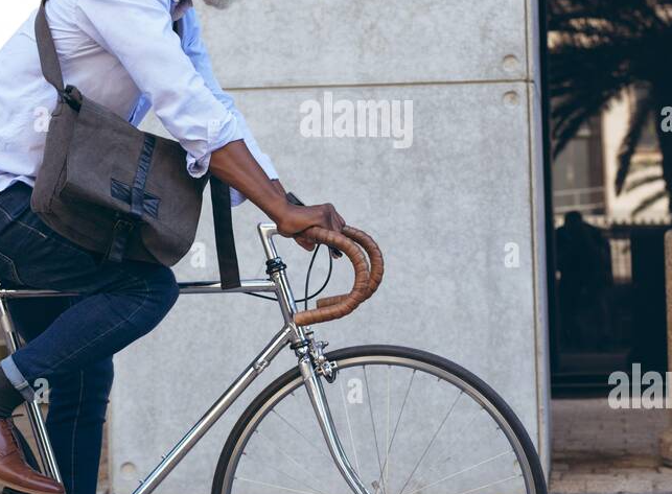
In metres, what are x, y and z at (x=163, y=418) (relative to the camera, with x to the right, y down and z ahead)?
(-0.68, 0.68, 6.20)

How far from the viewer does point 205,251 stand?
6176mm

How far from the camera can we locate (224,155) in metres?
3.57

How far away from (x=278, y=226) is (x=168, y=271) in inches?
16.2

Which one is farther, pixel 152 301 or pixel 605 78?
pixel 605 78

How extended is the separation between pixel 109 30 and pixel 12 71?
0.31 metres

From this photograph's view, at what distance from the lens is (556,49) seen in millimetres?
9465

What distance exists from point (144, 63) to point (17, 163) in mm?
437

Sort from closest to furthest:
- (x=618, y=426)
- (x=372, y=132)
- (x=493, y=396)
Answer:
(x=493, y=396) < (x=372, y=132) < (x=618, y=426)

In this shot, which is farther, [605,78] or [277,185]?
[605,78]

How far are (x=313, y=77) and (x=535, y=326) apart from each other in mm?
1312

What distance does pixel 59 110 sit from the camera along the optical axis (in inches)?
143

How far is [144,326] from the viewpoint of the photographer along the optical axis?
379cm

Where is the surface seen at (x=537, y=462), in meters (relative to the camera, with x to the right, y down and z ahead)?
(0.46, 0.49, 3.56)

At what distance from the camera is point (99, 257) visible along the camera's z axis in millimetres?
3770

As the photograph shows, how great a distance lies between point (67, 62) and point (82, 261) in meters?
0.49

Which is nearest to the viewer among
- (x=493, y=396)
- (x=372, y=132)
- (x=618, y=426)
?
(x=493, y=396)

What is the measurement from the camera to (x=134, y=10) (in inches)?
142

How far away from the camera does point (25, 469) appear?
3.74 metres

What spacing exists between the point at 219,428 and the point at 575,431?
2.46m

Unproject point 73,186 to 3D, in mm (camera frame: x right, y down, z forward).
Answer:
(-601, -139, 3558)

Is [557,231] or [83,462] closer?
[83,462]

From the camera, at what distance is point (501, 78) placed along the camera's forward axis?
603 cm
